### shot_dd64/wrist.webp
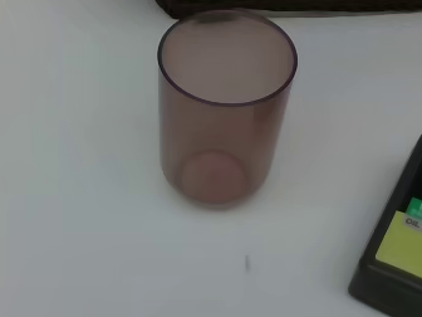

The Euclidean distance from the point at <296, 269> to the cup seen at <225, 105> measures 116 mm.
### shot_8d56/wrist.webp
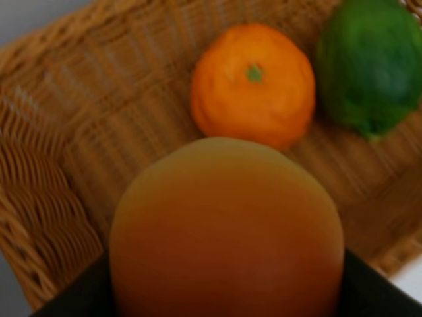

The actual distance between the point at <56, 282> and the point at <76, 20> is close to 139 mm.
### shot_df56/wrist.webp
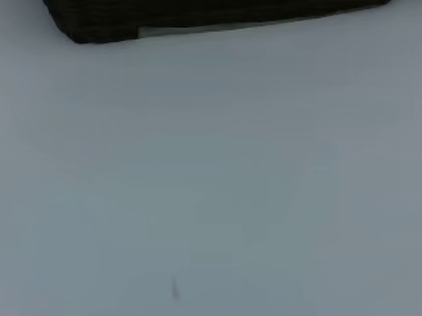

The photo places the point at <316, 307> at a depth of 427 mm.
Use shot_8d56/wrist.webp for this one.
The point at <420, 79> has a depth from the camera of 235 mm.
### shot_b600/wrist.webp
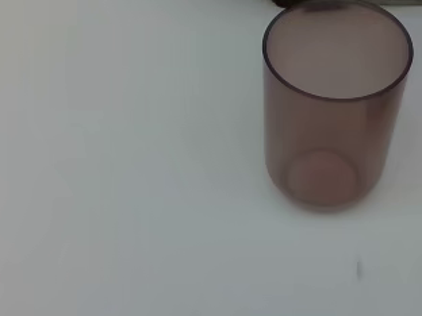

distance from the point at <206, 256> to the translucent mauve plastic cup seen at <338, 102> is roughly 120 mm
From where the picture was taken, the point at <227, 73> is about 519 mm away.
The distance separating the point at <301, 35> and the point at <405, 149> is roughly 112 mm.
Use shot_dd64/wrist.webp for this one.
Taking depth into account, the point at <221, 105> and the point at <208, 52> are 58 mm apart.
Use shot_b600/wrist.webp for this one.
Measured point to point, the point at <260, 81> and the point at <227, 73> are 22 mm apart.
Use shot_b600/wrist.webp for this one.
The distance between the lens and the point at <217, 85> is 512 mm.
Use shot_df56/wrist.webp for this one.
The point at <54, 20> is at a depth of 553 mm.
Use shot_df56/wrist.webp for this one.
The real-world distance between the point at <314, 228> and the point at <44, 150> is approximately 170 mm.
